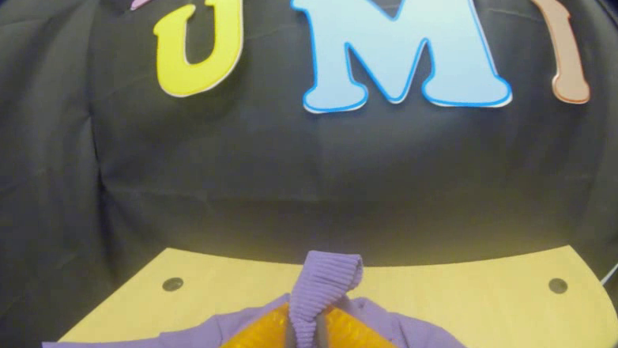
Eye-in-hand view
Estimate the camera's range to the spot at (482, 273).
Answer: 38.7 cm, roughly.
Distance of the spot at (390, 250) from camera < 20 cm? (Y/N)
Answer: N
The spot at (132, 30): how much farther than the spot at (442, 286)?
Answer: 13.6 cm.
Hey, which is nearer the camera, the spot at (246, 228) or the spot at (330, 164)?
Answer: The spot at (330, 164) is closer.
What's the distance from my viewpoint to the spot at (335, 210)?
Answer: Depth: 47.3 cm.
